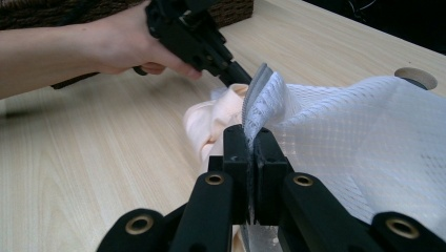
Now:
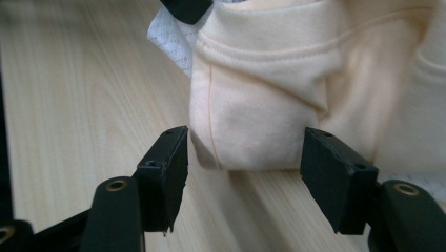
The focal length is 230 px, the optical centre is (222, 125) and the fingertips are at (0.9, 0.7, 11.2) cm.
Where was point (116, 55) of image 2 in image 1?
[66, 154]
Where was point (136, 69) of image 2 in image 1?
[79, 165]
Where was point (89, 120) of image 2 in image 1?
[39, 205]
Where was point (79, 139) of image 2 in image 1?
[29, 222]
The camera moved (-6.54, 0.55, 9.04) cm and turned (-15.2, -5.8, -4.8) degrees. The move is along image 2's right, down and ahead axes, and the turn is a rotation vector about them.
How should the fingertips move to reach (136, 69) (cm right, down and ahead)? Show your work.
Match in image 1: (79, 165)
Lens distortion: small
Without the rotation = (79, 165) rotated by (15.2, 5.8, 4.8) degrees = (110, 93)
Disparity in x = 110 − 136 = -26 px
Pixels from centre = 110 − 222 = -112 px
Depth = (focal length × move right − pixels from centre × move ahead) ÷ disparity = (230 × (-6.54) − (-112) × 9.04) ÷ (-26) = (-1504.2 − (-1012.48)) ÷ (-26) = -491.72 ÷ (-26) = 18.9 cm
Right of the camera = (x − centre x) × depth ÷ focal length = (136 − 222) × 18.9 ÷ 230 = -7.1 cm
Down from the camera = (y − centre y) × depth ÷ focal length = (69 − 125) × 18.9 ÷ 230 = -4.6 cm
From the fingertips = (right, down, depth) − fingertips = (-7.1, -4.6, 18.9) − (0.9, 0.7, 11.2) = (-8.0, -5.3, 7.7) cm
Would the fingertips close on that exact spot? no
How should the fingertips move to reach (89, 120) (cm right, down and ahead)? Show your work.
Match in image 1: (39, 205)
Lens distortion: small, but there's too little parallax to triangulate reliably
Depth ≈ 16.3 cm
Right of the camera = (x − centre x) × depth ÷ focal length = (89 − 222) × 16.3 ÷ 230 = -9.4 cm
Down from the camera = (y − centre y) × depth ÷ focal length = (120 − 125) × 16.3 ÷ 230 = -0.4 cm
From the fingertips = (right, down, depth) − fingertips = (-9.4, -0.4, 16.3) − (0.9, 0.7, 11.2) = (-10.3, -1.1, 5.1) cm
Would the fingertips close on that exact spot? no
